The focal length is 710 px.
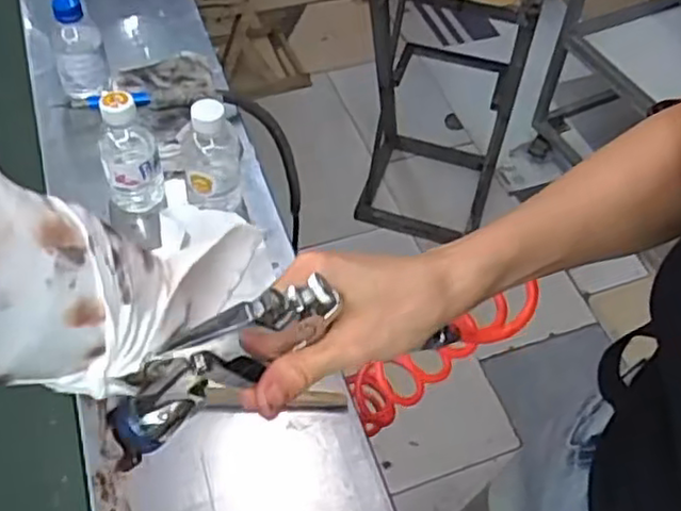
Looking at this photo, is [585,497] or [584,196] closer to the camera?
[584,196]

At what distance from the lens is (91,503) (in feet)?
1.966

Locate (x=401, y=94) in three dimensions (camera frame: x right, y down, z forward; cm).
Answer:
(17.4, -46.1, 201.4)

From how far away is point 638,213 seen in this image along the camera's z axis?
1.346 feet

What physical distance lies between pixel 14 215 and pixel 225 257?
119mm

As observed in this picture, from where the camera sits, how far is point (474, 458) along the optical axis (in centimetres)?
144.4

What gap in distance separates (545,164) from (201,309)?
1.718 meters

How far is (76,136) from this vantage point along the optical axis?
85.2 cm

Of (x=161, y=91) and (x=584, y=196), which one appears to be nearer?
(x=584, y=196)

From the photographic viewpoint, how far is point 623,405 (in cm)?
43.7

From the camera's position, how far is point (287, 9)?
8.167ft

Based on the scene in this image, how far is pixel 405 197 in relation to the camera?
6.331ft

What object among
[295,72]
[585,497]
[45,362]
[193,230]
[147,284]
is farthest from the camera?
[295,72]

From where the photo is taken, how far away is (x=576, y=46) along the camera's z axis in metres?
1.715

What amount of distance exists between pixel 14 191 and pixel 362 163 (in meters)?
2.069

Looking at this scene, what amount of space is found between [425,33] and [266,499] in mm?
1874

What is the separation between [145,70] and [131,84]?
25 millimetres

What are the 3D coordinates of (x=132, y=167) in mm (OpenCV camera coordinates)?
(-213, -91, 736)

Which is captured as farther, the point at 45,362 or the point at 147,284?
the point at 147,284

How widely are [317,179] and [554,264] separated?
192.5cm

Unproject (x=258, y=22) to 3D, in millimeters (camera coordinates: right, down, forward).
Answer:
(-286, -812, 2462)

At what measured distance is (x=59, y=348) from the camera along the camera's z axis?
0.307m

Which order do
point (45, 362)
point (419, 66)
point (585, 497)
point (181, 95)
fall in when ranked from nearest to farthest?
point (45, 362) → point (585, 497) → point (181, 95) → point (419, 66)
